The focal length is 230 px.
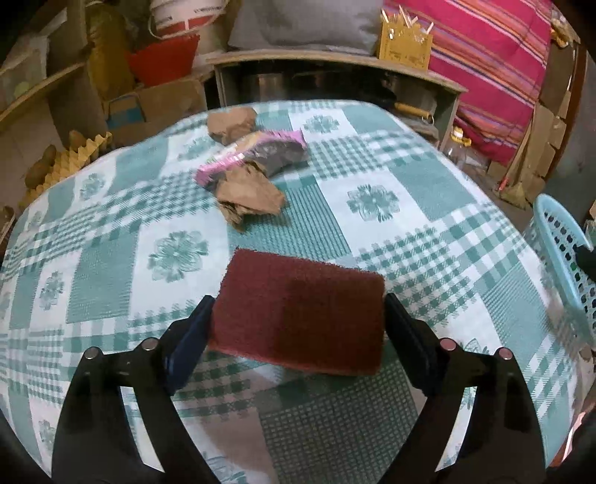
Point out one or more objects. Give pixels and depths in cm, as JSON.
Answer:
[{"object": "pink-edged wrapper", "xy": [253, 150], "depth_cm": 16.5}, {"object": "counter", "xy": [428, 208], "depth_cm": 17.9}]

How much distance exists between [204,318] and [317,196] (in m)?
0.131

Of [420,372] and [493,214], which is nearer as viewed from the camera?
[420,372]

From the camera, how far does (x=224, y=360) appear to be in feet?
0.348

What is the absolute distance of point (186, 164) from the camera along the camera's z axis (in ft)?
0.727

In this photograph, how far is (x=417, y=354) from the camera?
7.0 cm

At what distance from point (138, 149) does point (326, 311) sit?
11.75 inches

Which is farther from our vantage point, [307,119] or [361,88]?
[361,88]

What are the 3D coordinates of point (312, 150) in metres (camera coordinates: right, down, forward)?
(0.016, -0.093, 0.235)

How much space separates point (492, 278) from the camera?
133 mm

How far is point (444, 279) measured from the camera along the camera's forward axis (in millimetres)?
137

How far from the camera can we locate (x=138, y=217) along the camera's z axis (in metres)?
0.172

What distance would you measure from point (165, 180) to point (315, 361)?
217 mm

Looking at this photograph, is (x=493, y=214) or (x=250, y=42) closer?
(x=493, y=214)

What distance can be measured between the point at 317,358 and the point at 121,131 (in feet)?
2.455

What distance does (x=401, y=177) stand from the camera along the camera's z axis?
207mm

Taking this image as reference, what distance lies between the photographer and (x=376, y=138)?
0.254m

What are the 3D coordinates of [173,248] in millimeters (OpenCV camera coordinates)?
(-92, 9, 152)
